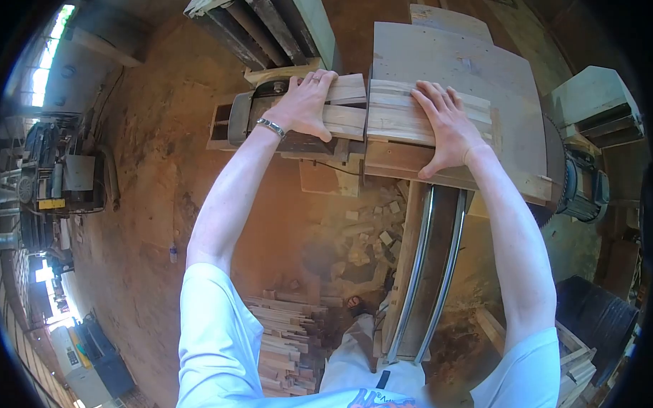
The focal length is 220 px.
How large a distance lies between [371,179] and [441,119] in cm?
87.4

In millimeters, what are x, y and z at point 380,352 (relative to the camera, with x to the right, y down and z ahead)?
(179, 478, 579)

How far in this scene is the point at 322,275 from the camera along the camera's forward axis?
4.031 feet

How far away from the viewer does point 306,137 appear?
470 mm

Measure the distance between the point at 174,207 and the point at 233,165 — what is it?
1.69m

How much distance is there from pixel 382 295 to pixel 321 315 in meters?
0.38

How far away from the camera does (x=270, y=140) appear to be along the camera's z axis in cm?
31.0

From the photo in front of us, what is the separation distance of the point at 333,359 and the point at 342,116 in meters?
0.78

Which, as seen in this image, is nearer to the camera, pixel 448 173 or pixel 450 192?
pixel 448 173

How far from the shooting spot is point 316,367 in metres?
0.89

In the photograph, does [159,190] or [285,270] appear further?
[159,190]

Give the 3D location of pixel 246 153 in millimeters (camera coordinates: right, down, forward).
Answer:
(-113, -74, 293)

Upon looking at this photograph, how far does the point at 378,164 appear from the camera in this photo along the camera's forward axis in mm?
401

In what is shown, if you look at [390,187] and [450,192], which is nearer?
[450,192]

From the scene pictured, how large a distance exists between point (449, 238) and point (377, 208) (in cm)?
63.4

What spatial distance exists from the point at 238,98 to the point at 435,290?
759mm

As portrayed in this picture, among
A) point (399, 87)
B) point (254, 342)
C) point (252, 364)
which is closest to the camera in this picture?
point (252, 364)

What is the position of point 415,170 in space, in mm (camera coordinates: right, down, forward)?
(164, -63, 382)

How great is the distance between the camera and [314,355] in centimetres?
88.4

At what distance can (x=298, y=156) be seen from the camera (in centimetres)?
80.3

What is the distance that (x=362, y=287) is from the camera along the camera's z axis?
119.4cm

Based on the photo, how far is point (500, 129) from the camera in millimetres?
342

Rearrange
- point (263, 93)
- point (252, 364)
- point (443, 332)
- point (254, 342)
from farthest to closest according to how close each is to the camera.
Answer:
point (443, 332) → point (263, 93) → point (254, 342) → point (252, 364)
